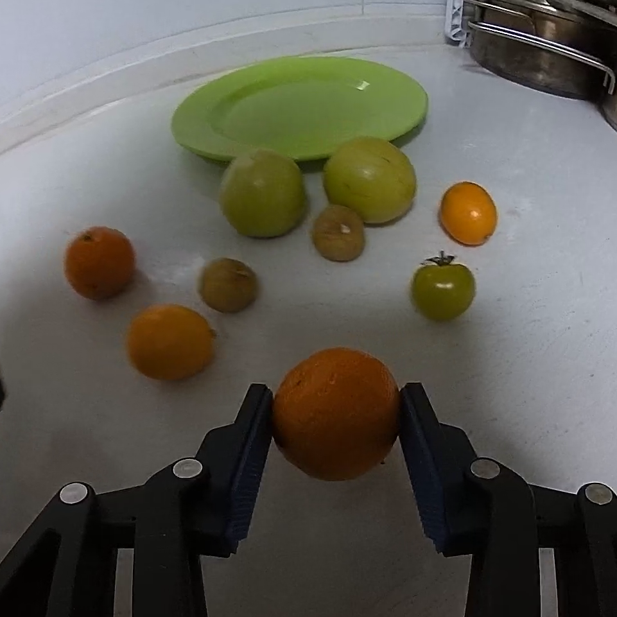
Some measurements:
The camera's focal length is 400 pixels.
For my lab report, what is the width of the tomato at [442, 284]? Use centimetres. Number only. 2.8
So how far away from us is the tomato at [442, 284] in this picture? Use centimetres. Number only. 16.7
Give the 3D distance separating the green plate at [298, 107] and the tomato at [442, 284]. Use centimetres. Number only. 23.9
